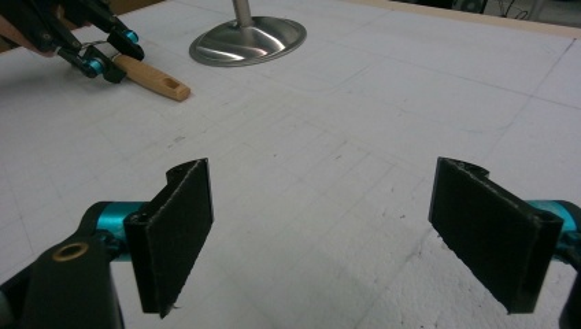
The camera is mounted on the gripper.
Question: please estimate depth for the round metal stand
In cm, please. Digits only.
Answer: 34.9

